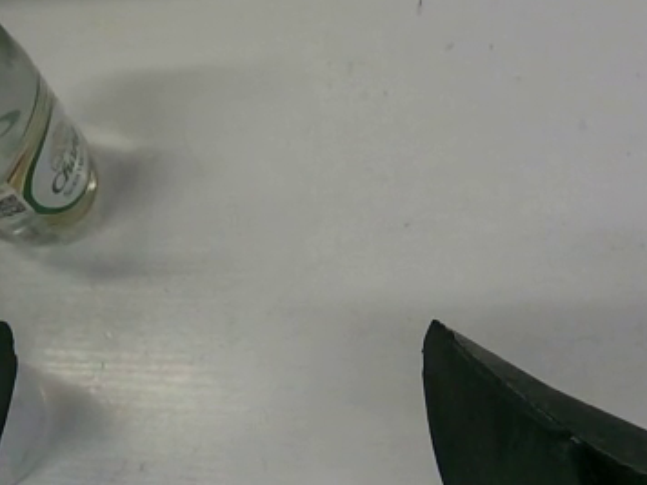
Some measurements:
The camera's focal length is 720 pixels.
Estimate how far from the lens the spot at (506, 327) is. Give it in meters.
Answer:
About 0.321 m
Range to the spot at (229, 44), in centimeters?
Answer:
About 37.5 cm
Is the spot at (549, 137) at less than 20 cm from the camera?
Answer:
No
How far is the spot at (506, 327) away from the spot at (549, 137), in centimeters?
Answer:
About 9.6 cm
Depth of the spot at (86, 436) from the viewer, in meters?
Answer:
About 0.307 m
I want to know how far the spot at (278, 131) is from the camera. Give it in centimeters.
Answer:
About 35.7 cm
